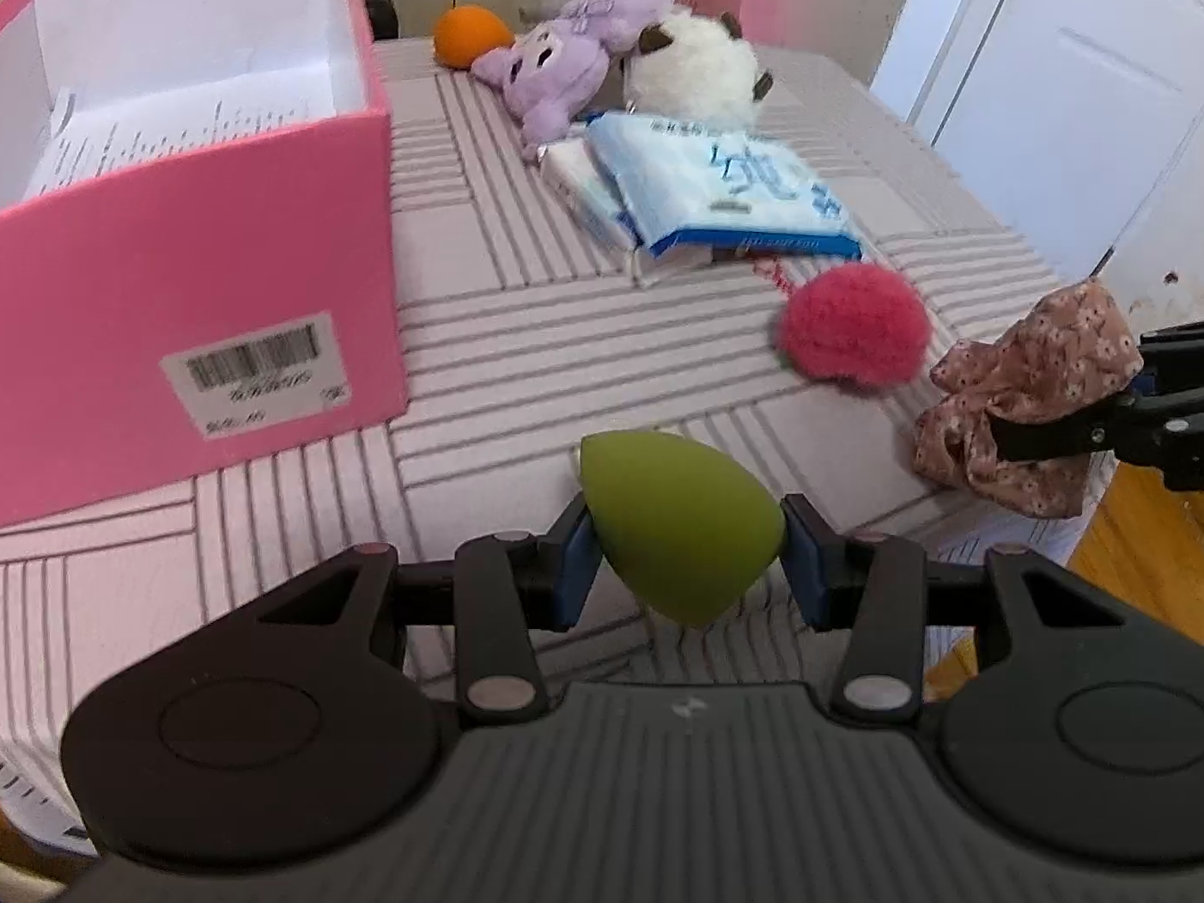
**Question:** Which way does the orange ball slide in the picture if it's pulled toward the scrunchie, right or left?
**Answer:** Right.

**Question:** Compared with the green egg-shaped sponge, does the white fluffy plush have more room between it and the photo's bottom edge?
**Answer:** Yes.

**Question:** The scrunchie would linger in the frame longest under a pan in which direction, left or right?
**Answer:** Right.

**Question:** In image pixel coordinates, with x growing rightward, does the orange ball have a smaller x value than the white fluffy plush?
**Answer:** Yes.

